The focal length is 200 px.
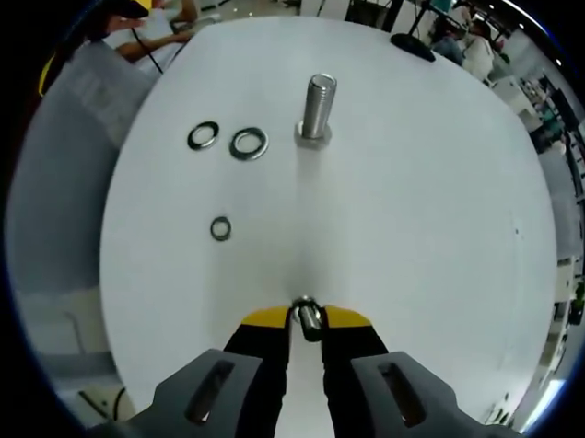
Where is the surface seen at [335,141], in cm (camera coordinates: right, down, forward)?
(3.9, -7.1, 16.6)

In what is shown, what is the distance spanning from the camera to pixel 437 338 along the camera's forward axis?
0.126m

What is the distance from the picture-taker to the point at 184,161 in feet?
0.519

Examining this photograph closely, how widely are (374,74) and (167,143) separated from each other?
0.273 m

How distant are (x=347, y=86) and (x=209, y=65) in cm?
19.4

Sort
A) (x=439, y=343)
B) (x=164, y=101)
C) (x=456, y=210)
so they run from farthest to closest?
(x=164, y=101)
(x=456, y=210)
(x=439, y=343)

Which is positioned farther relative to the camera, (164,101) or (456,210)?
(164,101)

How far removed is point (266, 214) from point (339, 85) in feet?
0.575

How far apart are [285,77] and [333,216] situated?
17.3 cm

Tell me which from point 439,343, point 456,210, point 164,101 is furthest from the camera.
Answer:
point 164,101

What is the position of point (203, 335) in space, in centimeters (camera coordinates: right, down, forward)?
(-7.3, 9.3, 12.5)

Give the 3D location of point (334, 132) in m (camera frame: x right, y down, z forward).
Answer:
(0.039, -0.081, 0.168)

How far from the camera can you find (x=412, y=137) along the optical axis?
0.568 feet

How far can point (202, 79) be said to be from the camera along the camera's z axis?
18.8cm

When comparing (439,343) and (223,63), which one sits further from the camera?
(223,63)

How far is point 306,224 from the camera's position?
5.82 inches

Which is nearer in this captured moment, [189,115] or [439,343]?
[439,343]

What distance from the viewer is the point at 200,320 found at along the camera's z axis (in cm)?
12.8

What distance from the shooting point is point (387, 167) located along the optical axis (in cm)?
16.2

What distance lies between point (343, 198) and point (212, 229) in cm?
10.7

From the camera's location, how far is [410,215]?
15.2 cm

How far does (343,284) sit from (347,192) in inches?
2.89

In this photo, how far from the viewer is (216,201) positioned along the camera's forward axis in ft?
0.492
